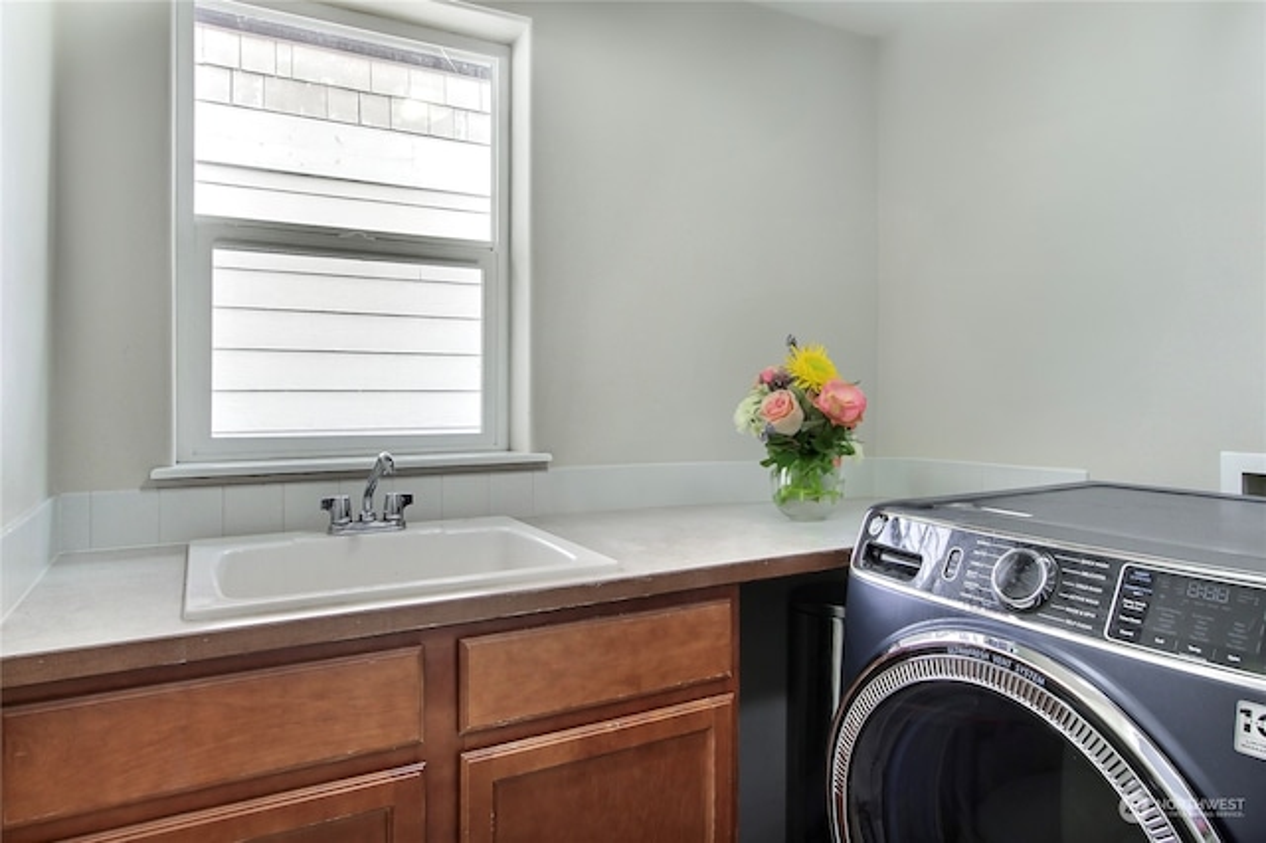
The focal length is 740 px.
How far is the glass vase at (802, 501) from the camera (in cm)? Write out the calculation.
Opposite edges: (773, 494), (842, 494)
Actual size ≈ 17.3 cm
Size in the image = 842 - 773 = 69 px
Depth = focal length * actual size / size in the image = 740 * 17.3 / 69 = 185.5 cm
